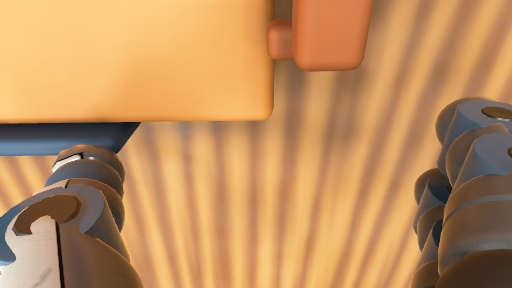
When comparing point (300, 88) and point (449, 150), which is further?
point (300, 88)

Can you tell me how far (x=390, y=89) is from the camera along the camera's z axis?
6.15 inches

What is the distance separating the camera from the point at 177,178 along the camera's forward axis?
19.1cm

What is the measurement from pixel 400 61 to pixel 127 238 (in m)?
0.222

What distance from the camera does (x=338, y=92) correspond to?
158 mm

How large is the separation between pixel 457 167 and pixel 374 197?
0.124 meters

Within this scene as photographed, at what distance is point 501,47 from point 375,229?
0.136 m

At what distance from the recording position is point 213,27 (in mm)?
97

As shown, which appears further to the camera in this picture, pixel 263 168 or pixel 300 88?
pixel 263 168

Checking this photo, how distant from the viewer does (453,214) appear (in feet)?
0.206

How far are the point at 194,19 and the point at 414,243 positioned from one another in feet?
0.731

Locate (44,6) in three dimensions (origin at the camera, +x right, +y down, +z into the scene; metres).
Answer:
(-0.069, -0.045, 0.094)

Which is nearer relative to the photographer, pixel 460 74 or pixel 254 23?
pixel 254 23

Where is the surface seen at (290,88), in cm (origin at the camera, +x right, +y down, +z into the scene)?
(1.9, -3.0, 15.7)

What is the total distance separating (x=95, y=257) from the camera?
6.4 centimetres

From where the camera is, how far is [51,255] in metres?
0.062

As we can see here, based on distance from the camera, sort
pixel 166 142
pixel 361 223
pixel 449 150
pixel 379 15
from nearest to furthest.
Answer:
pixel 449 150 < pixel 379 15 < pixel 166 142 < pixel 361 223

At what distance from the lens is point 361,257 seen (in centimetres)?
23.1

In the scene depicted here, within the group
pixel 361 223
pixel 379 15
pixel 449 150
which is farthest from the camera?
pixel 361 223

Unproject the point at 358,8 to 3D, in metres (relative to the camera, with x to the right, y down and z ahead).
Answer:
(0.023, -0.031, 0.066)

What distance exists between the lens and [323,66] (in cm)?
7.3

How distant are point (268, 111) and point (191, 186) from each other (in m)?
0.103

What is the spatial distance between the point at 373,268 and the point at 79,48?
25.0cm
